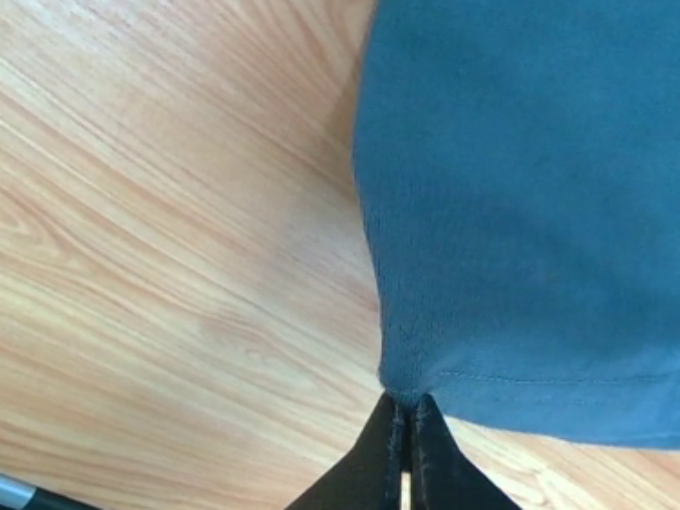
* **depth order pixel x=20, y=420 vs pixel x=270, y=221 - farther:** Pixel x=20, y=420.
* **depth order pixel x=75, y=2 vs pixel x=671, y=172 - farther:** Pixel x=671, y=172.
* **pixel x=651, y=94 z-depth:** 161 mm.
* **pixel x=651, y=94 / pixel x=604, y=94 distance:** 11 mm.
